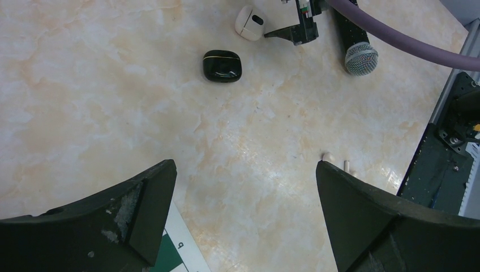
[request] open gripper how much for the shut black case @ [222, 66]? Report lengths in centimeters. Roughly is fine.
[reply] approx. 5 centimeters
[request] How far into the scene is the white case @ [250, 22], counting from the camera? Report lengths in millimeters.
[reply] approx. 366 millimeters
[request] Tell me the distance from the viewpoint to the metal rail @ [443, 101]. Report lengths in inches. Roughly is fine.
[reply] approx. 19 inches
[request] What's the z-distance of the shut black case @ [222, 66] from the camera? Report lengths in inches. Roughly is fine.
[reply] approx. 13 inches
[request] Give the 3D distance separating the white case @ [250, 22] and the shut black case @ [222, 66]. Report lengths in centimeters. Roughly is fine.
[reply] approx. 10 centimeters
